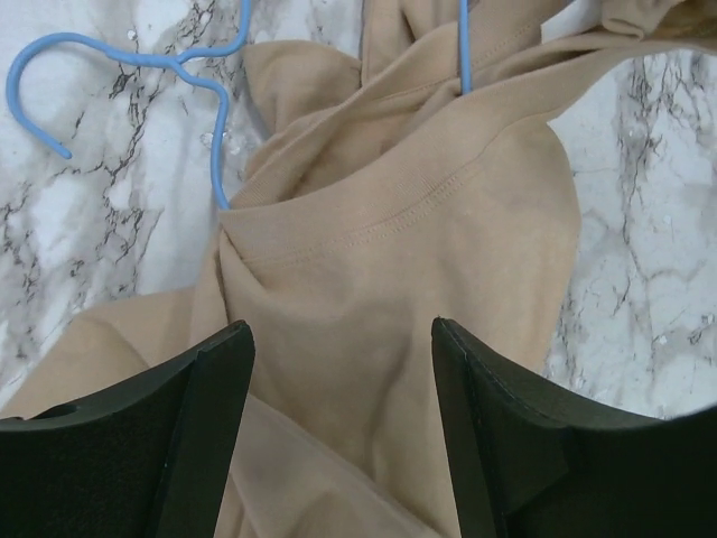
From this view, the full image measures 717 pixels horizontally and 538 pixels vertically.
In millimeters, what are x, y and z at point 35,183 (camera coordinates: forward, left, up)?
(196, 148, 41)

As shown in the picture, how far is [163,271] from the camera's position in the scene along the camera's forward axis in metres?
0.210

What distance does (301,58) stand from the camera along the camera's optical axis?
0.697 feet

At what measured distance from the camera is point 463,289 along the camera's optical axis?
16.5 centimetres

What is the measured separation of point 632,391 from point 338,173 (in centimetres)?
24.2

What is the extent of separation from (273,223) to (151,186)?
0.082 metres

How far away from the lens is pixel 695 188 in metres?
0.306

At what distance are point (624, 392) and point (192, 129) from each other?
11.98 inches

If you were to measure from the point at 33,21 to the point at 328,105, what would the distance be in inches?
5.40

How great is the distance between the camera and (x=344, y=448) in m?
0.169

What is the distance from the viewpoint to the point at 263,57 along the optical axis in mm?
209

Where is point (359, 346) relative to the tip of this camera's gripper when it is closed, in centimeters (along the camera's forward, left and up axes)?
(1.3, -0.6, -0.8)

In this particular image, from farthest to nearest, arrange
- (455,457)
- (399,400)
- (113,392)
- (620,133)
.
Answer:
(620,133) → (399,400) → (455,457) → (113,392)

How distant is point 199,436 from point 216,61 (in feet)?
0.627

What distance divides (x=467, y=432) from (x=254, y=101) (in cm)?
17.9

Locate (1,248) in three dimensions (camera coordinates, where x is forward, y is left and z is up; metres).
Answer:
(0.192, 0.159, 0.012)

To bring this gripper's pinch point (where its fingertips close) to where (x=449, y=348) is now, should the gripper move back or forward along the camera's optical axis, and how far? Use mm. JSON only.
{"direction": "back", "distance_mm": 27}

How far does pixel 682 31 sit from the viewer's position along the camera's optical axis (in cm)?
16.9

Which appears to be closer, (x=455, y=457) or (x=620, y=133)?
(x=455, y=457)

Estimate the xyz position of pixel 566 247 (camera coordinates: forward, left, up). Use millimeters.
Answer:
(174, -81, 11)

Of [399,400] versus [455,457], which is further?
[399,400]

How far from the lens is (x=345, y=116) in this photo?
7.46 inches

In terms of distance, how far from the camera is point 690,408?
0.301 metres

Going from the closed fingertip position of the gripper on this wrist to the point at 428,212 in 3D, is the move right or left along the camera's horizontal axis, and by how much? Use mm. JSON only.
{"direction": "right", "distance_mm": 32}

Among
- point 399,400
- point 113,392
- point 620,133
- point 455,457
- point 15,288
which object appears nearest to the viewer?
point 113,392

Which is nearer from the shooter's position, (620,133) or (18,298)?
(18,298)

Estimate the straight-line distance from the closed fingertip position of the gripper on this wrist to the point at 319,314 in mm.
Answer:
15
